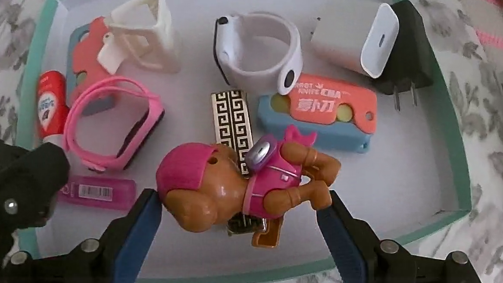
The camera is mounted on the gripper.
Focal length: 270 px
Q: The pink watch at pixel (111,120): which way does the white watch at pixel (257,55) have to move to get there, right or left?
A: Left
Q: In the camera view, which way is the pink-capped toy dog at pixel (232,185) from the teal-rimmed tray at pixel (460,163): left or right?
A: Left
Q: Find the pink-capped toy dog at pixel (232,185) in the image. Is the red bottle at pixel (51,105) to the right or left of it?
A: Left
